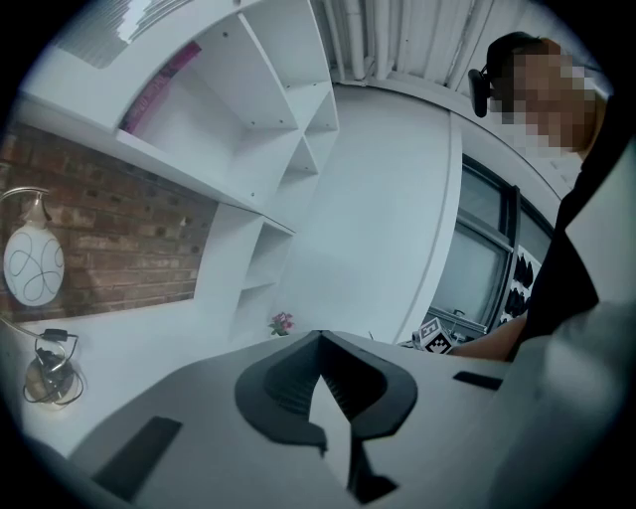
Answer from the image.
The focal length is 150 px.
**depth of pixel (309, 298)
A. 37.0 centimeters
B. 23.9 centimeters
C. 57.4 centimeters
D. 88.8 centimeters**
D.

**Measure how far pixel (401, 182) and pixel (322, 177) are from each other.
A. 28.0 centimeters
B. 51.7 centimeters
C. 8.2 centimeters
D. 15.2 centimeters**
B.

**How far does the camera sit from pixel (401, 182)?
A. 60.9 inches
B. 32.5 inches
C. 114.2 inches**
B.

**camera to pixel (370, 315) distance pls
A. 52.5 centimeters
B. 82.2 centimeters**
B.

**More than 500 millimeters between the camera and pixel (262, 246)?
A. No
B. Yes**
B.

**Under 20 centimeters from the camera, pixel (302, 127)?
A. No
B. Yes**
A.

